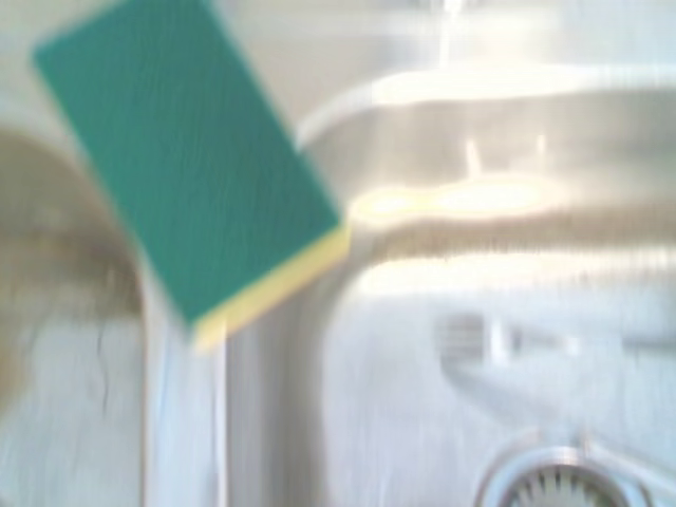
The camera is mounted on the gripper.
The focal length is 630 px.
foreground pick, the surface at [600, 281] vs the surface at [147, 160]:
the surface at [147, 160]
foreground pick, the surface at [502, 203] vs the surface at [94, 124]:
the surface at [94, 124]
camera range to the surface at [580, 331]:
419 millimetres
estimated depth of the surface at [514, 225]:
427 millimetres
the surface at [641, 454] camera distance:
407 millimetres
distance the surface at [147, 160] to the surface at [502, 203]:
269 millimetres
